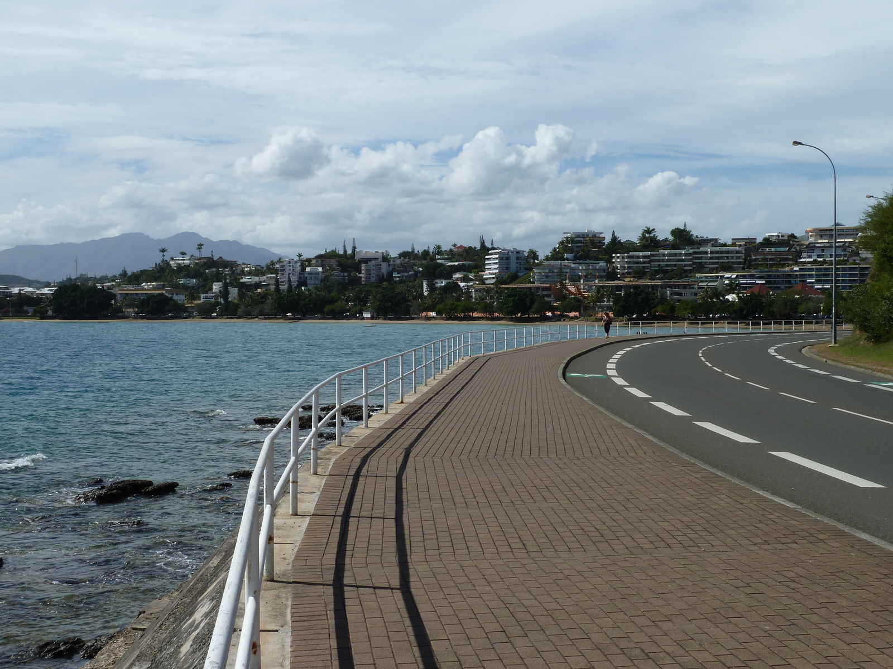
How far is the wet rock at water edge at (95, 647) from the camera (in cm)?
894.5
